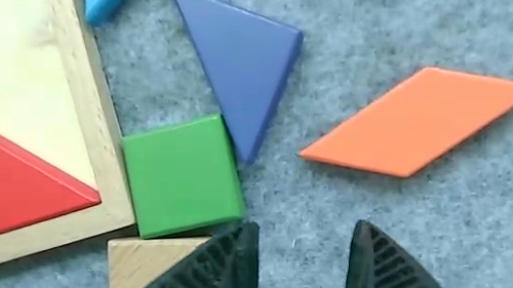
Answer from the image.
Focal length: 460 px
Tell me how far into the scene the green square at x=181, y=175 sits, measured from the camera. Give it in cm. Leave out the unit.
15.6
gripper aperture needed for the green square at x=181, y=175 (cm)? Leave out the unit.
3.7
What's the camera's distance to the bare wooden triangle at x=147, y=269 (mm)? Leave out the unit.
157
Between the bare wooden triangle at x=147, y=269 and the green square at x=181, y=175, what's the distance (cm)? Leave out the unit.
3.4
